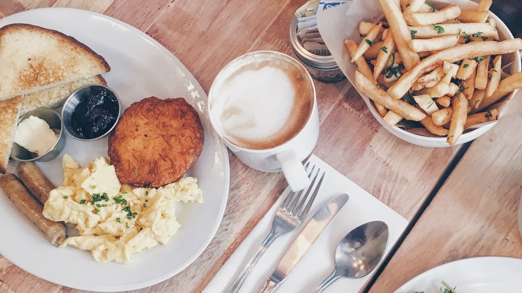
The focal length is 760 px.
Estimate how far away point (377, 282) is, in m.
0.639
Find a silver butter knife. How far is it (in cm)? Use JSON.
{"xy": [271, 283], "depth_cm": 63.4}
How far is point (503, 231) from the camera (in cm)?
64.2
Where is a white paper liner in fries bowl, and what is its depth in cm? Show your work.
Pixel: (371, 10)
Endpoints: (318, 15), (499, 108)
Size in pixels = sqrt((499 - 318)^2 + (108 - 15)^2) = 203 px
Physical size: about 16.8 cm
Distance = focal length * physical size / size in pixels = 760 * 16.8 / 203 = 62.9 cm
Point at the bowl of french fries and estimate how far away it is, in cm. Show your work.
Pixel: (432, 64)
Endpoints: (323, 26), (510, 98)
Size in pixels = sqrt((510 - 323)^2 + (98 - 26)^2) = 200 px
Physical size: about 15.9 cm
Distance = focal length * physical size / size in pixels = 760 * 15.9 / 200 = 60.4 cm
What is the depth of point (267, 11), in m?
0.723
